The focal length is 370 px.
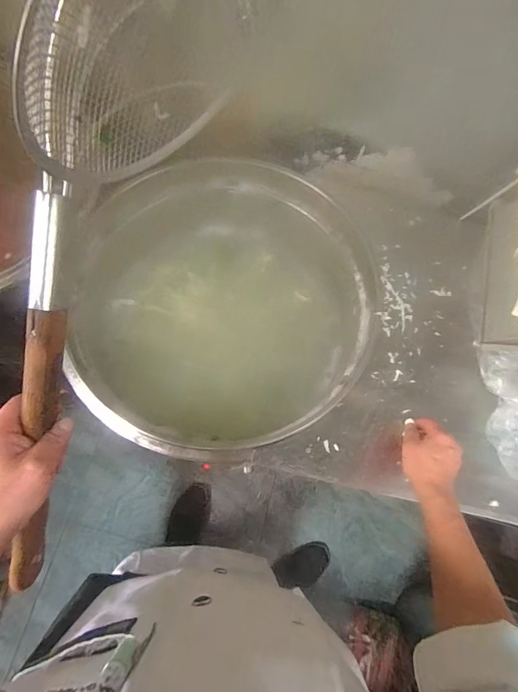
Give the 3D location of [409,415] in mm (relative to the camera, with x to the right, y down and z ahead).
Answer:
(227, 104, 563)

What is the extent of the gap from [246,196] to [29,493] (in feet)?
2.187

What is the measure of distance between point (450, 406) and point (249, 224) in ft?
1.753

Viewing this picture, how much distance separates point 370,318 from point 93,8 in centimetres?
51.0

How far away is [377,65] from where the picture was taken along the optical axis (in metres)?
0.645

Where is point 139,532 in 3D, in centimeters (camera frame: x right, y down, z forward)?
(-36.7, 57.1, 115.0)

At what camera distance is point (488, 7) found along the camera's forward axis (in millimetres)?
560

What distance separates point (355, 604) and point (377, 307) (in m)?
0.954

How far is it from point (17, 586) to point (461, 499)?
22.54 inches

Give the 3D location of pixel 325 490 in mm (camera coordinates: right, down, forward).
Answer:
(222, 478, 1242)

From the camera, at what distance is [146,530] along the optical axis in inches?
45.42

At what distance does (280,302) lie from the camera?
0.842m

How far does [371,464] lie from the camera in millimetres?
545

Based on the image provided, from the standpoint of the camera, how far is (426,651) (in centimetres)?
33.7

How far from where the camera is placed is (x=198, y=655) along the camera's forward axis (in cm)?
23.6

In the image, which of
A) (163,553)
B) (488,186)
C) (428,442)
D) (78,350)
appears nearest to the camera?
(428,442)

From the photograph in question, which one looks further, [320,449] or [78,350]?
[78,350]

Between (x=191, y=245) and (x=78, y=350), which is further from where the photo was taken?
(x=191, y=245)

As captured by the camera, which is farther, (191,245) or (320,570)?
(320,570)

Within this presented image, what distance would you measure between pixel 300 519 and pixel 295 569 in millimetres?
139

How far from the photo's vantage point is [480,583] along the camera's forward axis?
37.3 cm

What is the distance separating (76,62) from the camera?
0.278 metres

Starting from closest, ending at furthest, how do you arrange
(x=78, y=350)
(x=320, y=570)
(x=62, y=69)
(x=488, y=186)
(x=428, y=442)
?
1. (x=62, y=69)
2. (x=428, y=442)
3. (x=78, y=350)
4. (x=488, y=186)
5. (x=320, y=570)
